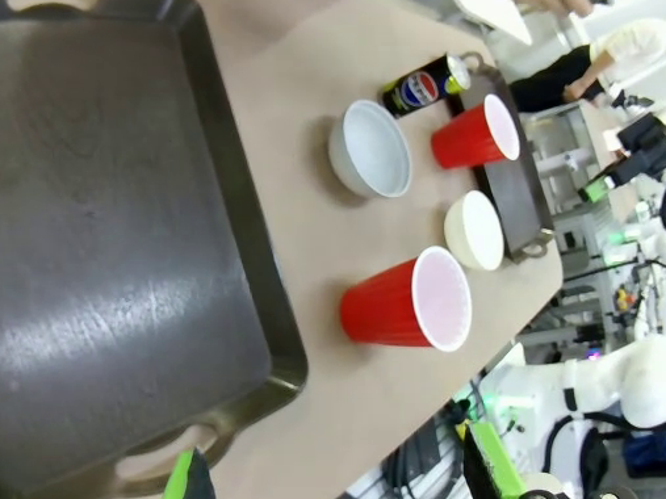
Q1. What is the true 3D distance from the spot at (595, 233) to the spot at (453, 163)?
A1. Close to 212.6 centimeters.

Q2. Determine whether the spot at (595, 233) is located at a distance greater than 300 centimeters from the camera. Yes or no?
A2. no

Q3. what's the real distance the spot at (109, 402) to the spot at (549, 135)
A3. Estimated: 273.8 centimeters.

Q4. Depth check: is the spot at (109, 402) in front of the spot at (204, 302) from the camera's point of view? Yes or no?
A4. yes

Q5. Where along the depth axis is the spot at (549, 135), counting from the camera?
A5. Approximately 251.8 centimeters.

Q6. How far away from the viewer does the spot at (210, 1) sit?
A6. Estimated at 46.3 centimeters.

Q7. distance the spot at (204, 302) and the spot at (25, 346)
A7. The distance is about 15.4 centimeters.

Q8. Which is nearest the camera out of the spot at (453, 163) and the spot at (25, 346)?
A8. It looks like the spot at (25, 346) is nearer.

